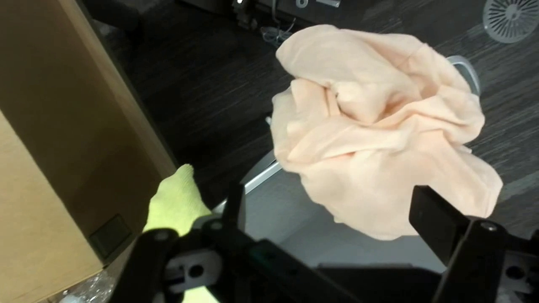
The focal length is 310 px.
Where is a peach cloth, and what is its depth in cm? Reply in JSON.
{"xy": [387, 138], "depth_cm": 20.9}
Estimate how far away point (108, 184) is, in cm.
47.5
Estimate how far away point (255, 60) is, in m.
1.274
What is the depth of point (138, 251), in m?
0.098
